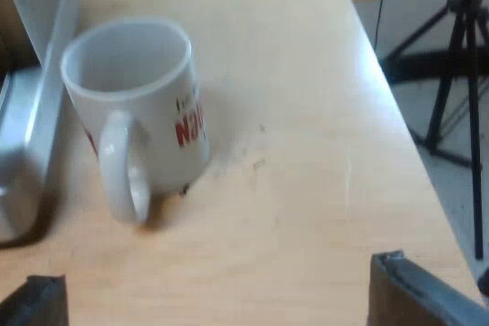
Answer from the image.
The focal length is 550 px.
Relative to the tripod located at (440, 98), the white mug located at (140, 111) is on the left in the image.
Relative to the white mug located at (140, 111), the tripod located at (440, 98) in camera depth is farther.
